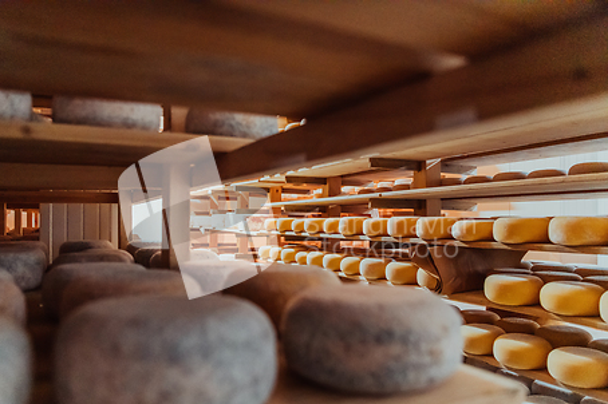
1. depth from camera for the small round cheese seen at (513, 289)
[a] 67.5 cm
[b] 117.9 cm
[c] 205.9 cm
c
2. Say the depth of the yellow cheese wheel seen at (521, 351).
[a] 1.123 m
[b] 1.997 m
b
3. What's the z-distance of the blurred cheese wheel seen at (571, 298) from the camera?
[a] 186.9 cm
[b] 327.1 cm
a
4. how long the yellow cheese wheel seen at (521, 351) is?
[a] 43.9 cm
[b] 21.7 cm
b
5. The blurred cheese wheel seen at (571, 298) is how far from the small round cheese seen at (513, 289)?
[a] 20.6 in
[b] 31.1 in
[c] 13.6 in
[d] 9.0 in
d
